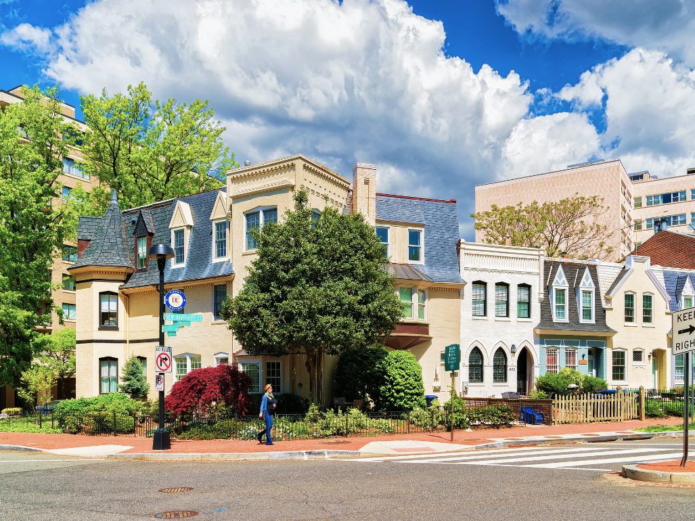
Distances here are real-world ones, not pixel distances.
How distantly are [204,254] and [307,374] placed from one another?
26.4ft

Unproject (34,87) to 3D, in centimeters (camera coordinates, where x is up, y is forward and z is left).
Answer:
(942, 3458, 1704)

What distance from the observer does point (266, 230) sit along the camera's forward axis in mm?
22686

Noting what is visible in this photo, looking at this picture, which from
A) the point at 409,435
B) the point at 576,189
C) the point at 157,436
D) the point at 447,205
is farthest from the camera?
the point at 576,189

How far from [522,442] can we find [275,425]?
7.82m

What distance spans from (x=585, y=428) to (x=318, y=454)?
432 inches

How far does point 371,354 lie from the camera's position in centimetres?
2570

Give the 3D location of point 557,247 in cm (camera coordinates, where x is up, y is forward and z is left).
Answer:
(100, 5036, -1671)

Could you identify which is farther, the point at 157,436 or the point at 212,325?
the point at 212,325

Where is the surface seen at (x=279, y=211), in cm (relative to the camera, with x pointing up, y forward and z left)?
(206, 2665, 285)

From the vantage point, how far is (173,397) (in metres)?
21.9

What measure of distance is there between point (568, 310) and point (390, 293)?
627 inches

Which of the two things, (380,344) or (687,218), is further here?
(687,218)

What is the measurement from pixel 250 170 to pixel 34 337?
602 inches

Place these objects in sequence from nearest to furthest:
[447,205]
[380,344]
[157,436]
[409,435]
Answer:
[157,436], [409,435], [380,344], [447,205]

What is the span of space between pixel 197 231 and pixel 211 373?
10.4 meters

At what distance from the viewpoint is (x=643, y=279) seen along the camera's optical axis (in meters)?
36.5

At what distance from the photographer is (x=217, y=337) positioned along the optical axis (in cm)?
2890

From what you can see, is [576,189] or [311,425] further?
[576,189]

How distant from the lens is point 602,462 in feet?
47.3

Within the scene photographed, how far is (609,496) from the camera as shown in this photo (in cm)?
1032

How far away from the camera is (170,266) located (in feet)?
104

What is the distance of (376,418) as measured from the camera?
2168cm
